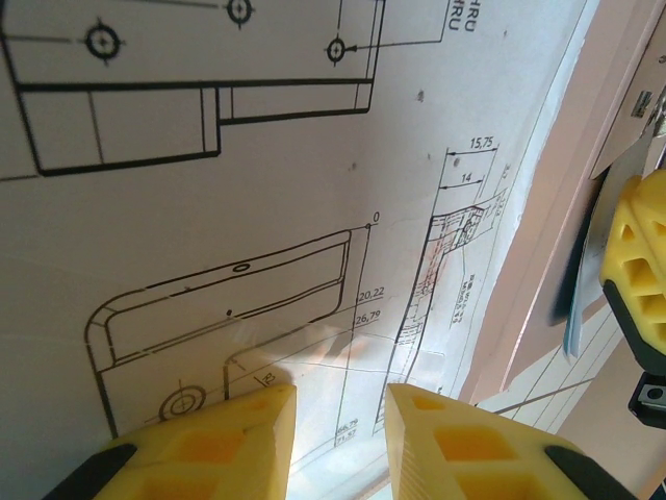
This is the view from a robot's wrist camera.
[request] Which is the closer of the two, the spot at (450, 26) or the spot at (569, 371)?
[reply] the spot at (450, 26)
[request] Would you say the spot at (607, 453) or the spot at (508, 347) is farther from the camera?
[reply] the spot at (607, 453)
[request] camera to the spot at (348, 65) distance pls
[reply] 6.1 centimeters
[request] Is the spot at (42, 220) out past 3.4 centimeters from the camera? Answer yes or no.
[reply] yes
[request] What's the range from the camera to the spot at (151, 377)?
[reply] 6.5 centimeters
